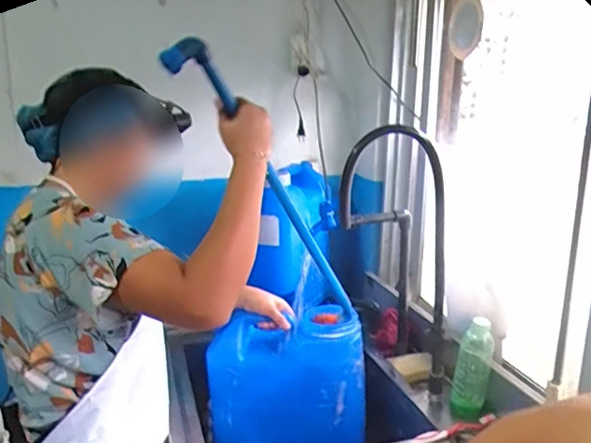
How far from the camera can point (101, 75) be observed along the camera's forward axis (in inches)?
32.13

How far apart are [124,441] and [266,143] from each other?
532 millimetres

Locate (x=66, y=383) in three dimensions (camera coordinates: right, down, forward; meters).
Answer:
(-0.346, 0.246, 0.823)

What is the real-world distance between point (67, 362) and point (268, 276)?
1.854 ft

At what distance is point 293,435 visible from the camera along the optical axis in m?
1.083

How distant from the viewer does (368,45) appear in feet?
4.787

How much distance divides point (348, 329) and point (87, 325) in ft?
1.619

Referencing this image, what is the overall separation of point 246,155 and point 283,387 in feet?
1.633

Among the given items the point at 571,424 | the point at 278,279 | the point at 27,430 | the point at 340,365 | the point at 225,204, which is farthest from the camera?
the point at 278,279

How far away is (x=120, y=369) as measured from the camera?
2.762 feet

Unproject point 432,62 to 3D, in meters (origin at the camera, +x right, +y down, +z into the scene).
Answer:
(0.351, -0.409, 1.402)

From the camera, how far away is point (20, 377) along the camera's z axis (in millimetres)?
821

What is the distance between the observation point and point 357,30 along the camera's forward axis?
1.498m

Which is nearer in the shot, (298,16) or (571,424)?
(571,424)

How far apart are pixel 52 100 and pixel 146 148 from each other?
0.994 feet

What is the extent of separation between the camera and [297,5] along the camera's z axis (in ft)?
4.541

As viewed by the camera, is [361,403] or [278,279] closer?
[361,403]

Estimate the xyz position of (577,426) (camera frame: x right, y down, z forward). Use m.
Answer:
(0.140, 0.102, 0.271)

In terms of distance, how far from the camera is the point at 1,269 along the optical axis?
0.786 meters

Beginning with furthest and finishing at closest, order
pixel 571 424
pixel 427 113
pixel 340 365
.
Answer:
pixel 427 113, pixel 340 365, pixel 571 424

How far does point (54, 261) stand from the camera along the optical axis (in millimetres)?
744

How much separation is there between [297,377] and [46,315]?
48.3 centimetres
